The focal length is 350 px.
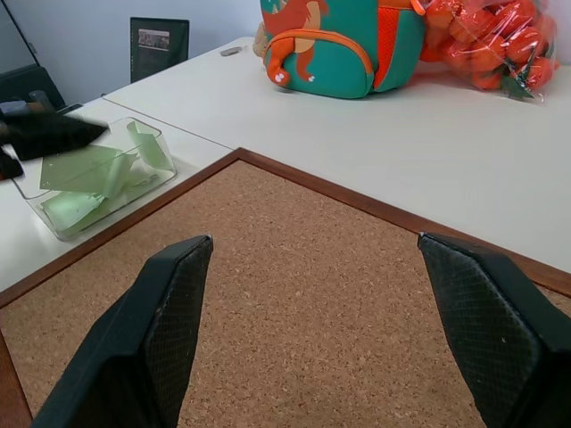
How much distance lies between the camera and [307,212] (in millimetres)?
300

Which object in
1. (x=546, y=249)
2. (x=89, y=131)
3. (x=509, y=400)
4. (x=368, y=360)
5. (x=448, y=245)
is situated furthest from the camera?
(x=89, y=131)

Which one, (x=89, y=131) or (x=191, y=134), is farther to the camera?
(x=191, y=134)

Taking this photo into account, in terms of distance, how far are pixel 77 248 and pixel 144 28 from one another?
0.84 m

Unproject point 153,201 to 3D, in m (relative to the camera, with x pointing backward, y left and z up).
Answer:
(-0.350, 0.127, 0.013)

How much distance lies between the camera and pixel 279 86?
560 millimetres

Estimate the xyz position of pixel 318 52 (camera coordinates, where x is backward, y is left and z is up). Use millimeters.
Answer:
(-465, -49, 217)

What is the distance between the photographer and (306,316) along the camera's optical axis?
22.3cm

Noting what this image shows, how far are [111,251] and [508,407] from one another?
0.30 metres

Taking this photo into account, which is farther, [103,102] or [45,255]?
[103,102]

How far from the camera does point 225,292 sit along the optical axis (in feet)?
0.81

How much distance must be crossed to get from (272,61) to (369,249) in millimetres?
371

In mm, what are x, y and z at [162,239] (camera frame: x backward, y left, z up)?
(-304, 103, -22)

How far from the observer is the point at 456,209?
0.944 feet

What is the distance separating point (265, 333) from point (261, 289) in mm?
35

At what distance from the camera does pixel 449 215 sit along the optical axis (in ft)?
0.93

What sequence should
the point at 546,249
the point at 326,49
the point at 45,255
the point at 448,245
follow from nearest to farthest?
the point at 448,245 < the point at 546,249 < the point at 45,255 < the point at 326,49

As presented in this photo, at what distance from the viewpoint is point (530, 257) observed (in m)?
0.24

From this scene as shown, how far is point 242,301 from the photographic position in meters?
0.24

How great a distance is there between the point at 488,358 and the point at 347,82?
17.54 inches

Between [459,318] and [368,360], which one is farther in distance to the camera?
[368,360]

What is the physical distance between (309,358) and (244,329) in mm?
46

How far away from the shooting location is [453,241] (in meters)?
0.09
